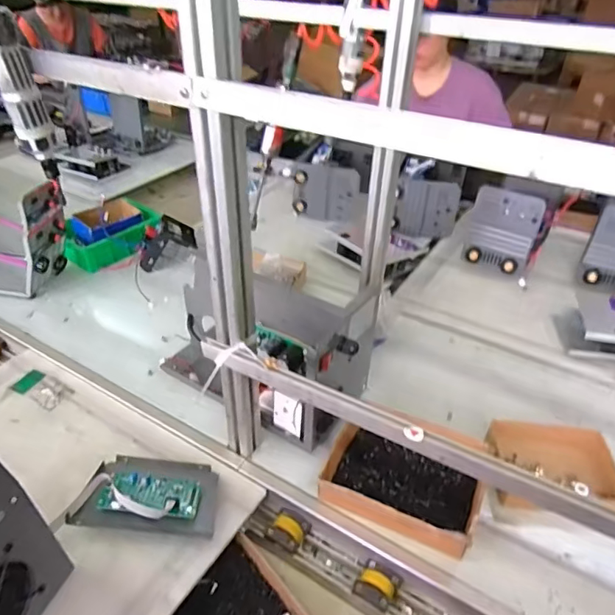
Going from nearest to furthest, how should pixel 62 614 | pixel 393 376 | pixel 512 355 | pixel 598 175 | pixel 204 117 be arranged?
pixel 598 175 → pixel 204 117 → pixel 62 614 → pixel 393 376 → pixel 512 355

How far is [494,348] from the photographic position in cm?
107.4

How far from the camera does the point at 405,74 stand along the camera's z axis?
849mm

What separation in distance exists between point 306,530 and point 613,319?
2.502ft

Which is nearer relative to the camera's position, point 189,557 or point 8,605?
point 8,605

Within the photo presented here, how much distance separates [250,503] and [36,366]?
21.55 inches

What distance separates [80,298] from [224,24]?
3.046ft

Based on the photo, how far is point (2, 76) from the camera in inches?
22.07

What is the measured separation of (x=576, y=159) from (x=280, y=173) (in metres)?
1.517

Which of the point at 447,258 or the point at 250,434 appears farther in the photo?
the point at 447,258

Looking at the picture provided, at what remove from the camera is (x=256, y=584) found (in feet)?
2.260

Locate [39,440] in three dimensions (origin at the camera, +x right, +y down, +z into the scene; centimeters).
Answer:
(-45.1, 22.5, 80.8)

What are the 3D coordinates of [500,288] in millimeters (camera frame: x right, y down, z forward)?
(463, -41, 1232)

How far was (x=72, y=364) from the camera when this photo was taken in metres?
0.989

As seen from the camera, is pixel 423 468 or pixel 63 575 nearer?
pixel 63 575

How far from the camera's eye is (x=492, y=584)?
2.110ft

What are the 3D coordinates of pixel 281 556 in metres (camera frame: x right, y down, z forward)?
(-0.040, 0.383, 0.738)

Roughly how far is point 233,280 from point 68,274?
0.828m

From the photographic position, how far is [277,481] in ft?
2.541

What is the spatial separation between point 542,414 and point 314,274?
0.608m

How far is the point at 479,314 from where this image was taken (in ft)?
3.804

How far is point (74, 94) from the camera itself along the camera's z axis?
180.9 cm

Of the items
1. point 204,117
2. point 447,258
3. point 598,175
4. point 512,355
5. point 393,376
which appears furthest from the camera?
point 447,258
